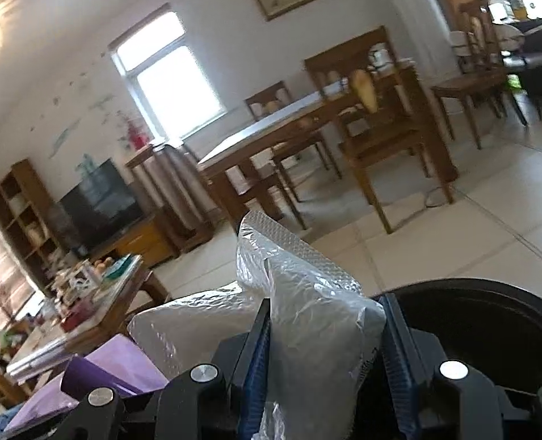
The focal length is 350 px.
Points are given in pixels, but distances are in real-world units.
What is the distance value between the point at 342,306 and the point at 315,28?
3.562m

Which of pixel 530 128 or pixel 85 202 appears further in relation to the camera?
pixel 85 202

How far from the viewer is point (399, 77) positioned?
58.86 inches

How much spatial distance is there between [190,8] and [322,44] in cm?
142.0

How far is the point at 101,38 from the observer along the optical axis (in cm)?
321.6

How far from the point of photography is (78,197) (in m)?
3.620

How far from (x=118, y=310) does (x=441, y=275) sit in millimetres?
1797

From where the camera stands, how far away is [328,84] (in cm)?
152.3

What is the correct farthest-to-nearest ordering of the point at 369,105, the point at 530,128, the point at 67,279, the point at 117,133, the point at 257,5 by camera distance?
the point at 117,133 > the point at 257,5 > the point at 67,279 > the point at 530,128 > the point at 369,105

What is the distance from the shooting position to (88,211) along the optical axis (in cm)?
365.2

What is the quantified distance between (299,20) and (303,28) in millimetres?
97

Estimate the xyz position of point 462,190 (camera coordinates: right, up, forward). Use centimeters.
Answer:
(104.7, 16.6, 172.8)

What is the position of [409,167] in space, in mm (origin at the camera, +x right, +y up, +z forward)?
(982, 382, 2363)

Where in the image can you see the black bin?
[534, 324]

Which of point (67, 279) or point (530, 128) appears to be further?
point (67, 279)

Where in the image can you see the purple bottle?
(91, 379)

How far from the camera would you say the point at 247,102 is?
3.241m

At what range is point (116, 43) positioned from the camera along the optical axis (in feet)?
10.616

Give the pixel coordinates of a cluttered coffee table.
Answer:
[75,308]

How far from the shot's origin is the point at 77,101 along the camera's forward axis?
3484 mm
